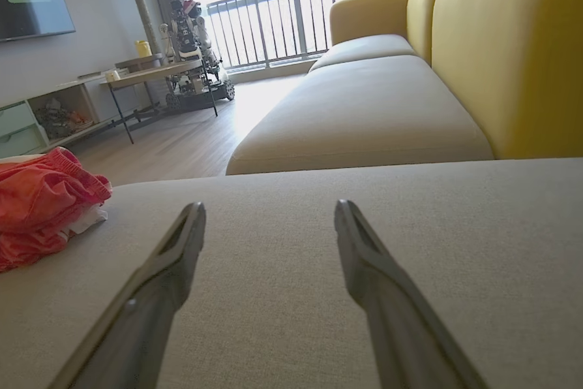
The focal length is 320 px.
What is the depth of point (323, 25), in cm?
380.0
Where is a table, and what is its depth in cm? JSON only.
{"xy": [154, 76], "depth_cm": 230.9}
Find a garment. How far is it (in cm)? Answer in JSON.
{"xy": [29, 209], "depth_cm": 38.7}
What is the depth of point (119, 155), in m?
2.262
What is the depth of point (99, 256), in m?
0.402
